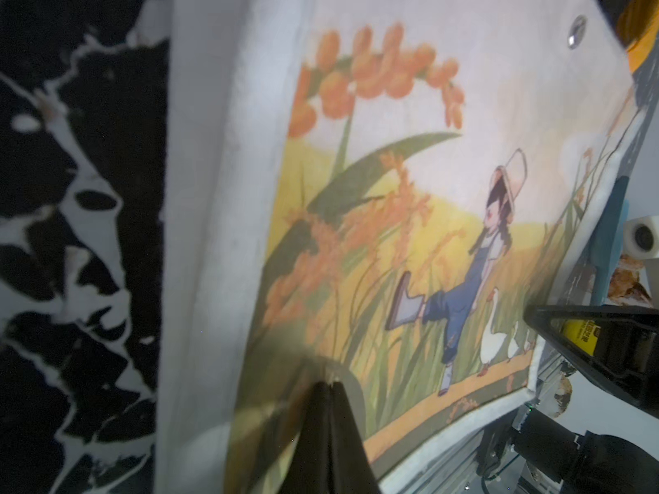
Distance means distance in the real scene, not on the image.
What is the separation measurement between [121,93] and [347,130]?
51 millimetres

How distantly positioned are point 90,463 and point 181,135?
0.089 metres

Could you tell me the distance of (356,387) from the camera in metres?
0.119

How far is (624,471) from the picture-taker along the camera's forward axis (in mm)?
307

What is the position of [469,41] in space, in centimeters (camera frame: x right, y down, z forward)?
(4.0, -5.5, 7.8)

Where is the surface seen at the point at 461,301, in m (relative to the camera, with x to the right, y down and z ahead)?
(0.067, 0.026, 0.141)

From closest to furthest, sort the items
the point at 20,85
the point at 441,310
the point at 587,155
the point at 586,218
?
the point at 20,85
the point at 441,310
the point at 587,155
the point at 586,218

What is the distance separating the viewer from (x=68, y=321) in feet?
0.218

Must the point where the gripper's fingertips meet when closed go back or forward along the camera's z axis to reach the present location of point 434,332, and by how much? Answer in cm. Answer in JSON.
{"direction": "forward", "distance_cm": 3.9}

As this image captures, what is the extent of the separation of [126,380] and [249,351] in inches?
1.32

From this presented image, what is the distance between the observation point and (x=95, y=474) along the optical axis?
0.080 m

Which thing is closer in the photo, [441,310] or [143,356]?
[143,356]

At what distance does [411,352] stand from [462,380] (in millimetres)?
75

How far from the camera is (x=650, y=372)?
0.187 metres

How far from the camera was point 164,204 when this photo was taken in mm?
71

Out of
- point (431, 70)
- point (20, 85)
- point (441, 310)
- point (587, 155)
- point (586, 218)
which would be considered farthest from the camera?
point (586, 218)

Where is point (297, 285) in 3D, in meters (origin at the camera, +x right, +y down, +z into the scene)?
(-0.010, 0.011, 0.085)

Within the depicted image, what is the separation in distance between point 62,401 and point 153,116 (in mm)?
70

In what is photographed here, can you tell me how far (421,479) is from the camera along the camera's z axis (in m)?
0.242

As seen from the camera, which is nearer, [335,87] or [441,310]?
[335,87]

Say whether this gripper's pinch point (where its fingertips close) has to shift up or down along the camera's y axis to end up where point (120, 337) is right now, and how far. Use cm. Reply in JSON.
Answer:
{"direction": "up", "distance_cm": 2.6}

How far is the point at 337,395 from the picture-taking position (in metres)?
0.085

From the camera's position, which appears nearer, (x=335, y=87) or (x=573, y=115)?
(x=335, y=87)

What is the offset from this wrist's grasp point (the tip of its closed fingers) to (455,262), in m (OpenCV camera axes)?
(0.056, -0.042, 0.027)

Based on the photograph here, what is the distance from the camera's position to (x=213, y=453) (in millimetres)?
86

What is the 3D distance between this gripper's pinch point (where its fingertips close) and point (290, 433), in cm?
2.3

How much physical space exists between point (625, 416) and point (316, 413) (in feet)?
2.548
